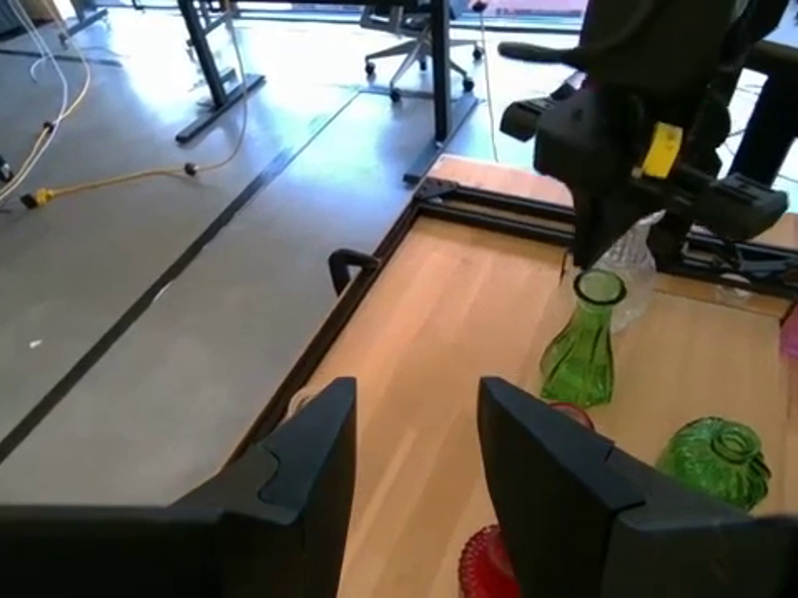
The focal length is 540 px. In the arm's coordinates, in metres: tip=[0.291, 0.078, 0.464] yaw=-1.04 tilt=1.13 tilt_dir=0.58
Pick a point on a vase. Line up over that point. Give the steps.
Vase: at (581, 352)
Where the gripper would land: below the image
Offset right in the image: about 0.136 m
Offset up in the image: about 0.218 m
Image right, in the arm's axes = (cos(yaw), sin(yaw)) = (cos(-1.04), sin(-1.04)) = (0.506, -0.862)
Image up, in the arm's axes = (-sin(yaw), cos(yaw)) = (0.862, 0.506)
Move = offset right * image right + offset up * image up = 0.136 * (0.506, -0.862) + 0.218 * (0.862, 0.506) = (0.257, -0.007) m
Goal = tip + move = (0.291, 0.078) + (0.257, -0.007) = (0.548, 0.071) m
Distance to move = sqrt(0.257^2 + (-0.007)^2) = 0.257 m
Lined up before the move (within 0.02 m)? 0.257 >= 0.02, so no
